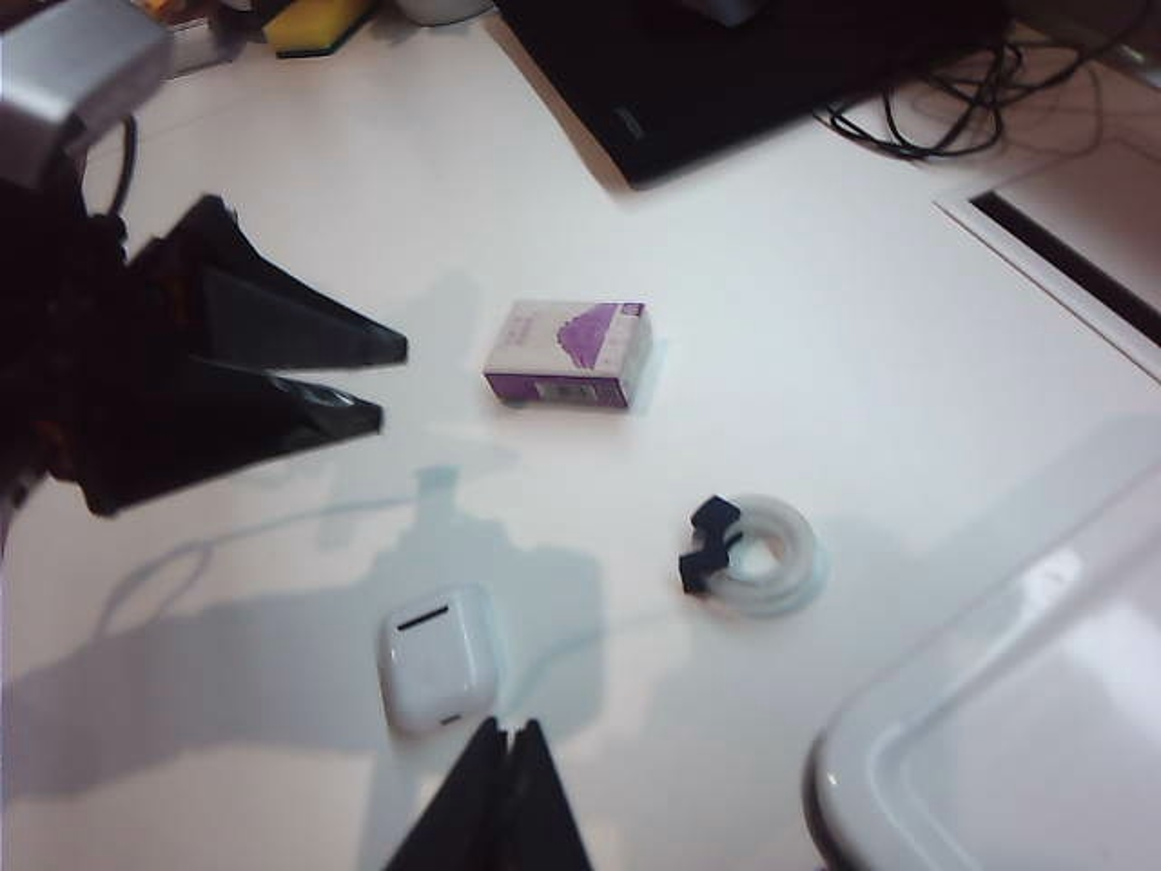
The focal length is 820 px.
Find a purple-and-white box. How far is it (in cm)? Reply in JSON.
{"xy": [563, 352], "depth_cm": 41.2}
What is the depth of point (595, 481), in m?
0.390
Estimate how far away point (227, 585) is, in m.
0.403
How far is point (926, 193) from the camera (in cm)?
46.9
